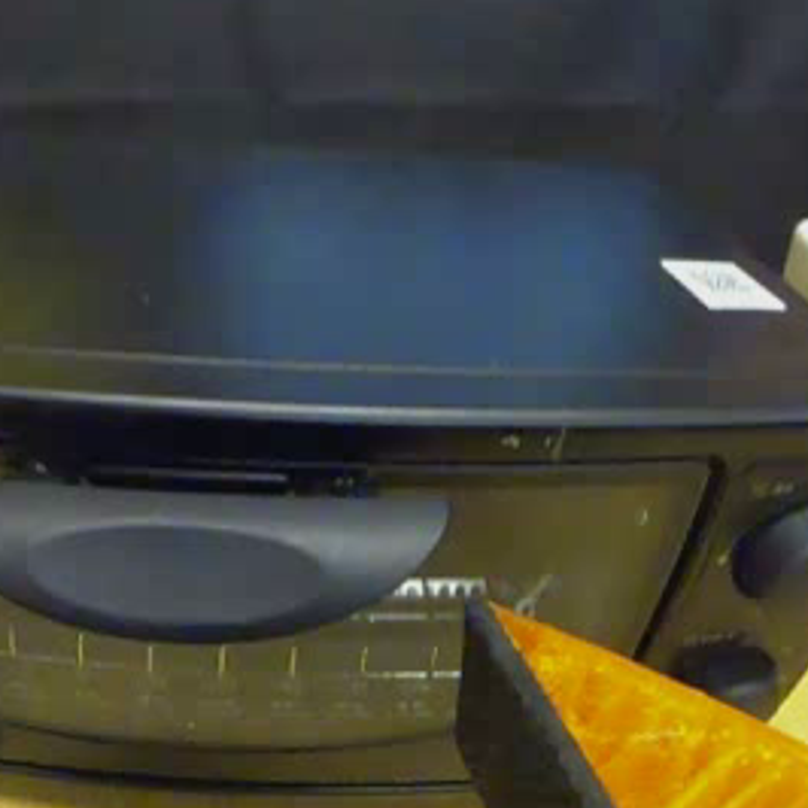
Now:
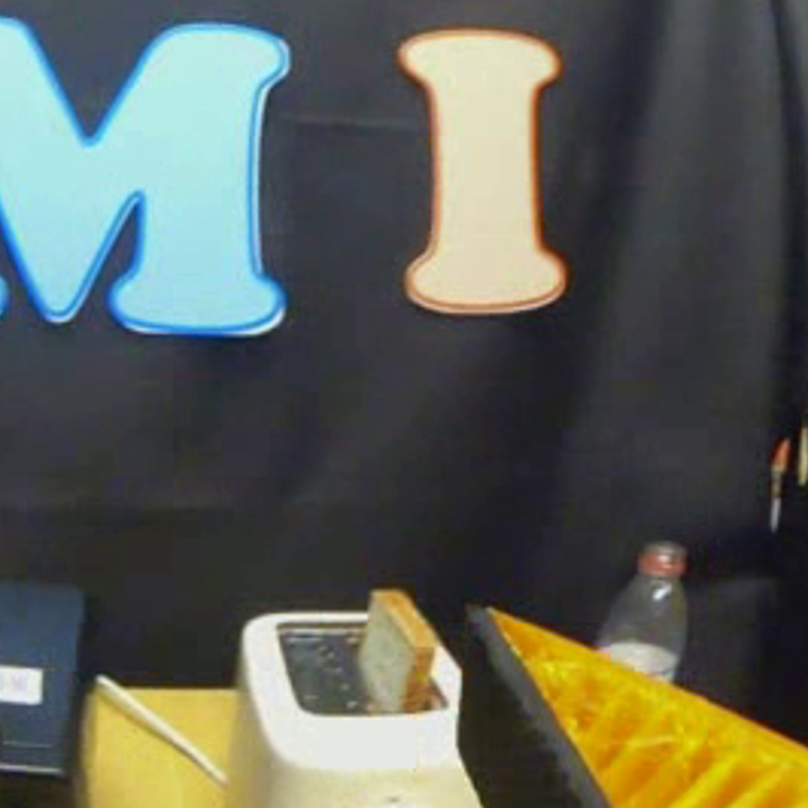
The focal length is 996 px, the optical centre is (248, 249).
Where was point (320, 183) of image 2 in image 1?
out of view
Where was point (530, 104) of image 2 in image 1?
out of view
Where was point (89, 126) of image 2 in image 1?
out of view
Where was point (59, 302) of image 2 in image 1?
out of view
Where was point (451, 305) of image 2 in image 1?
out of view
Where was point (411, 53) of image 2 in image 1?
out of view
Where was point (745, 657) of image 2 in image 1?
out of view
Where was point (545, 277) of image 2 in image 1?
out of view
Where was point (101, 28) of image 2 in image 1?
out of view
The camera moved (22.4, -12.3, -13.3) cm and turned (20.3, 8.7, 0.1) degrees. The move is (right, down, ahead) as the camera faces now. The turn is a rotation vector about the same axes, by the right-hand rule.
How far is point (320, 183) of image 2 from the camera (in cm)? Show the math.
In image 1: out of view, so can't triangulate
Depth by eye ≈ 96.4 cm
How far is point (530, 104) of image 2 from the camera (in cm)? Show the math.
In image 1: out of view, so can't triangulate
Depth by eye ≈ 102.4 cm
